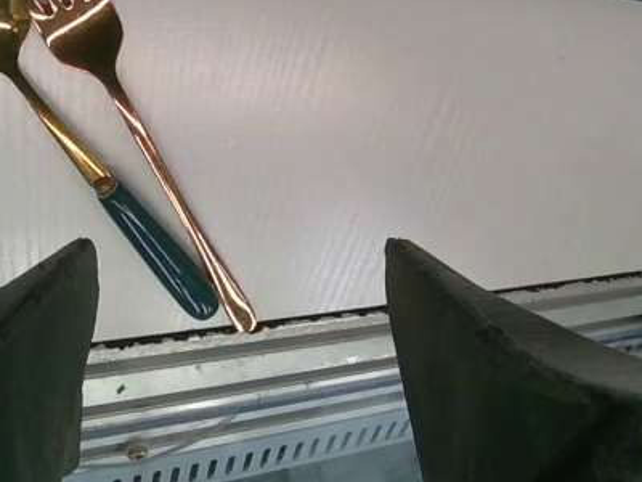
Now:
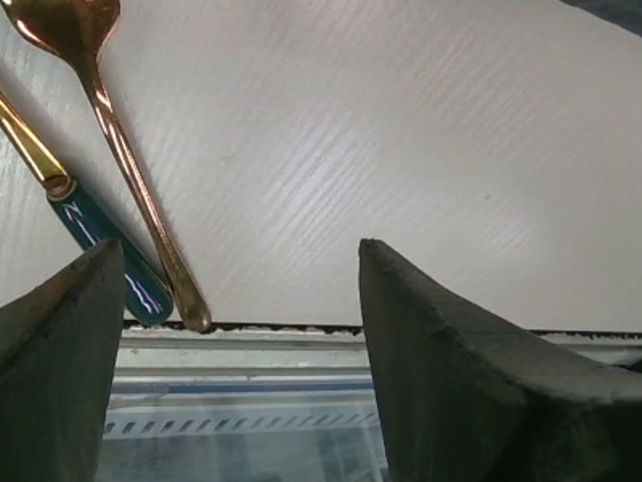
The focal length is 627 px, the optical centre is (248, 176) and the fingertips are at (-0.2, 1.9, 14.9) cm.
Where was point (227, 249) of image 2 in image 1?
[250, 233]
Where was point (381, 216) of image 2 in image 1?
[364, 173]
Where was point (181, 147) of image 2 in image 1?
[193, 136]
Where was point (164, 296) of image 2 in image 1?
[210, 294]
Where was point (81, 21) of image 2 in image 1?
[99, 43]
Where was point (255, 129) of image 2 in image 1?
[246, 110]
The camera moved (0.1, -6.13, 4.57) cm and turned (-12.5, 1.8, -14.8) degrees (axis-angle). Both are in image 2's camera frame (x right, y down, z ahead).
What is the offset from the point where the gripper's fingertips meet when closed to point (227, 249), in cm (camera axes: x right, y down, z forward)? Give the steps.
Match in image 1: (250, 233)
Lens distortion: small
With the camera's turn undone = (250, 233) rotated by (12.5, -1.8, 14.8) degrees = (233, 93)
Shift in y = 93 - 249 = -156 px
Pixels from centre = 93 - 176 = -83 px
Depth = (focal length * move down - pixels from centre * move ahead) / shift = (627 * (-6.13) - (-83) * 4.57) / (-156) = (-3843.51 - (-379.31)) / (-156) = -3464.2 / (-156) = 22.2 cm
Right of the camera = (x - centre x) * depth / focal length = (227 - 248) * 22.2 / 627 = -0.7 cm
Down from the camera = (y - centre y) * depth / focal length = (249 - 176) * 22.2 / 627 = 2.6 cm
From the fingertips = (right, down, depth) - fingertips = (-0.7, 2.6, 22.2) - (-0.2, 1.9, 14.9) = (-0.5, 0.7, 7.3) cm
Is that point where the fingertips would close? no
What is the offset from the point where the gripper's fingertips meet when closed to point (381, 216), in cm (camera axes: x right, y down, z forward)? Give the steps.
Match in image 1: (364, 173)
Lens distortion: small
With the camera's turn undone = (364, 173) rotated by (12.5, -1.8, 14.8) degrees = (361, 64)
Shift in y = 64 - 216 = -152 px
Pixels from centre = 64 - 176 = -112 px
Depth = (focal length * move down - pixels from centre * move ahead) / shift = (627 * (-6.13) - (-112) * 4.57) / (-152) = (-3843.51 - (-511.84)) / (-152) = -3331.67 / (-152) = 21.9 cm
Right of the camera = (x - centre x) * depth / focal length = (381 - 248) * 21.9 / 627 = 4.6 cm
Down from the camera = (y - centre y) * depth / focal length = (216 - 176) * 21.9 / 627 = 1.4 cm
From the fingertips = (right, down, depth) - fingertips = (4.6, 1.4, 21.9) - (-0.2, 1.9, 14.9) = (4.8, -0.5, 7.0) cm
Is that point where the fingertips would close? no
